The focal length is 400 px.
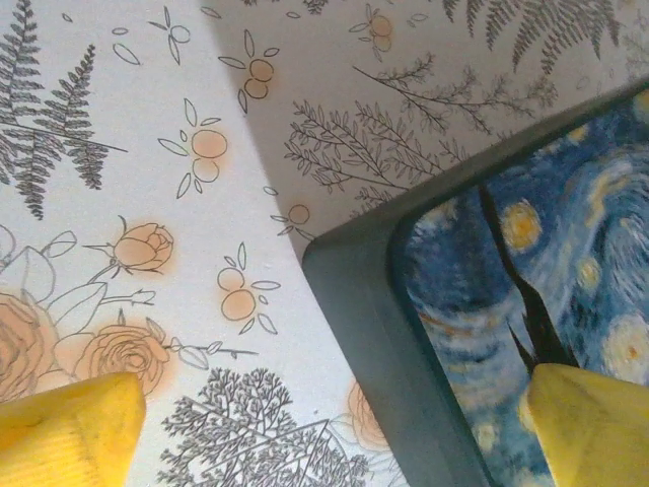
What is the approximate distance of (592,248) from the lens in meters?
0.110

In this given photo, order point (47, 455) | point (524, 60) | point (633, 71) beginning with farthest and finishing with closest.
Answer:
point (633, 71) > point (524, 60) > point (47, 455)

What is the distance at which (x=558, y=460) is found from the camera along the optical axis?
0.084m

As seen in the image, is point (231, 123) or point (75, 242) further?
point (231, 123)

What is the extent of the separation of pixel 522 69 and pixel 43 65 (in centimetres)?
21.4

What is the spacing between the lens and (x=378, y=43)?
0.577 feet

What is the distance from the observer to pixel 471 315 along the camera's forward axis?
9.4 cm

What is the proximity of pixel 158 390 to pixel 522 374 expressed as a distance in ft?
0.383

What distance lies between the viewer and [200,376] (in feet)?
0.469

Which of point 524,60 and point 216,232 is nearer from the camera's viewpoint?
point 216,232

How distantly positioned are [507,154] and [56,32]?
14.9cm

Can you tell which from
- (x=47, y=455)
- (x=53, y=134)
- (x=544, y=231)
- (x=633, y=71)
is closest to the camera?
(x=47, y=455)

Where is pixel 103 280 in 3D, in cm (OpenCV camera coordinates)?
(-7.6, 1.2, 13.3)

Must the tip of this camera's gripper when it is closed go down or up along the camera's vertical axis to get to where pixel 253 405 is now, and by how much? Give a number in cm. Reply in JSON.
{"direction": "down", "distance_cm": 2.7}

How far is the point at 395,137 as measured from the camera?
0.177 metres

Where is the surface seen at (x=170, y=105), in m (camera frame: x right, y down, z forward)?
(-0.058, -0.051, 0.144)

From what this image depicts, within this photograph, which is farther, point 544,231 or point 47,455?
point 544,231

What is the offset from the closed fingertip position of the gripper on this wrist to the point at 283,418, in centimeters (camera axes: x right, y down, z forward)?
(-1.9, 3.3, 5.9)

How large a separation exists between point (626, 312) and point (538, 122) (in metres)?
0.130

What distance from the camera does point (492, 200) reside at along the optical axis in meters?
0.098

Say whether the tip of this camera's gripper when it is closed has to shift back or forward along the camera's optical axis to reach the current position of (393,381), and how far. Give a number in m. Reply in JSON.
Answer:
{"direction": "forward", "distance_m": 0.025}

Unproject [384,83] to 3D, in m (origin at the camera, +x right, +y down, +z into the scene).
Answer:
(0.025, -0.072, 0.176)

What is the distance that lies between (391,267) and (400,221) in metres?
0.010

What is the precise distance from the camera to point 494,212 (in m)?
0.098

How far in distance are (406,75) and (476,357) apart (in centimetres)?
13.5

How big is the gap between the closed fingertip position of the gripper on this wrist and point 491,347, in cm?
3.9

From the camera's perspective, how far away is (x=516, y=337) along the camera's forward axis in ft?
0.324
